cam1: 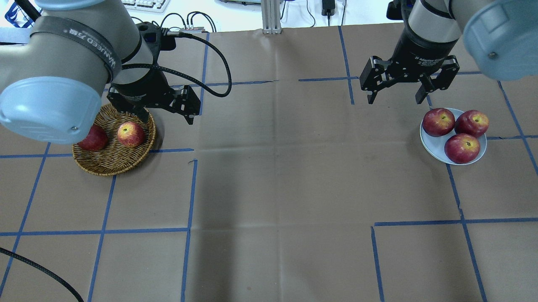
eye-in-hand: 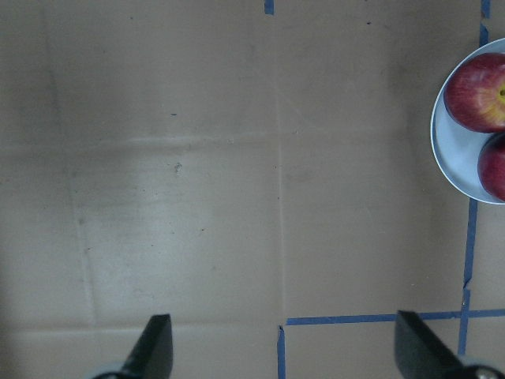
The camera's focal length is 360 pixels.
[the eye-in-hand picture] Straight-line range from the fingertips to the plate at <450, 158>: 34.7 cm.
